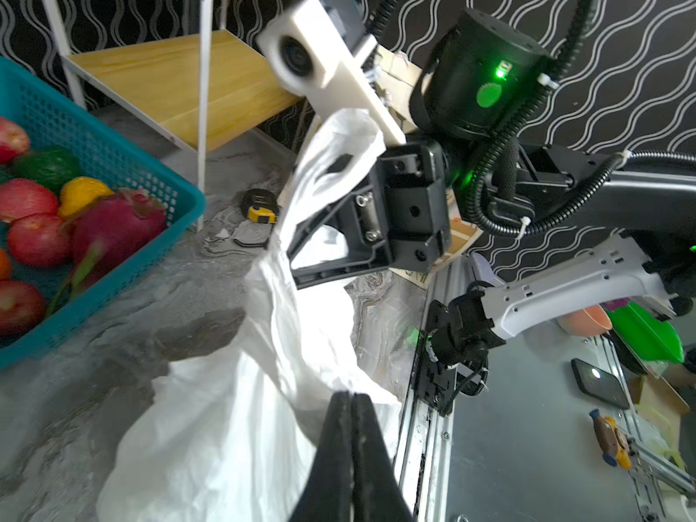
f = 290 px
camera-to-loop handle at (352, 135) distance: 5.9 inches
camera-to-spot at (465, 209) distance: 9.7 inches
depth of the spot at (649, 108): 17.4 inches
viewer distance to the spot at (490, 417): 21.0 inches
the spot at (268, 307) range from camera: 5.0 inches
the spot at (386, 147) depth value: 6.8 inches
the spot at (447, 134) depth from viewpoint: 8.1 inches
